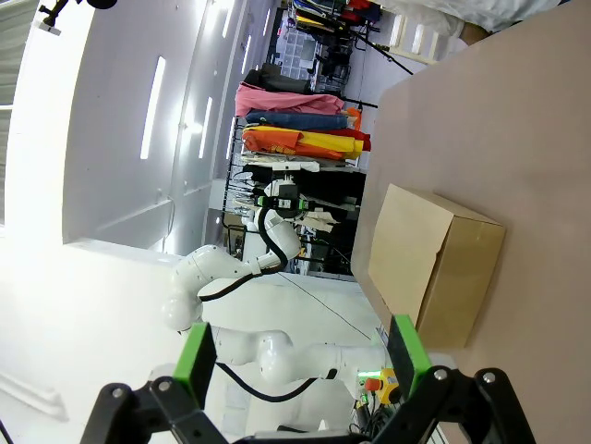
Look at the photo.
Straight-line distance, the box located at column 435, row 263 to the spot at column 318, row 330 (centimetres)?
160
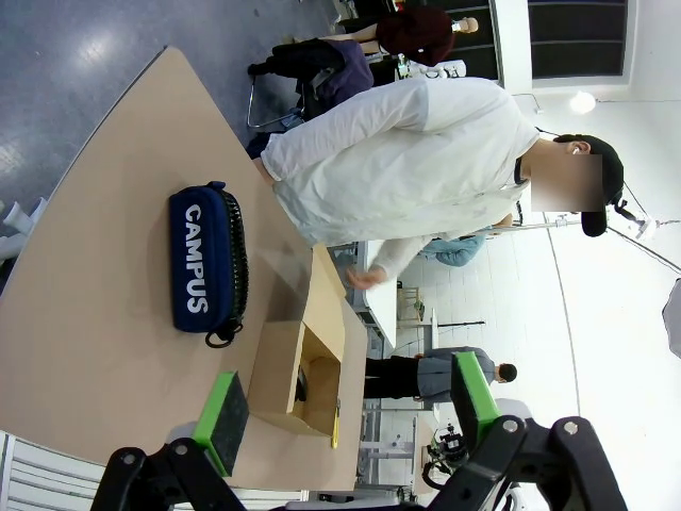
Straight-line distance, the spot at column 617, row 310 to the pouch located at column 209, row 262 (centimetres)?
480
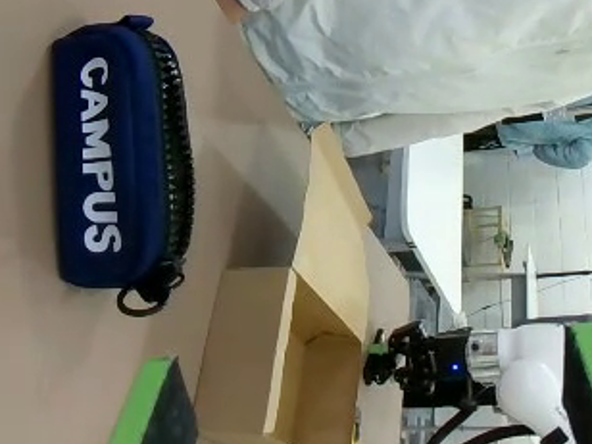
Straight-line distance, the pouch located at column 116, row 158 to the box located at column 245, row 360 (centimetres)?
28
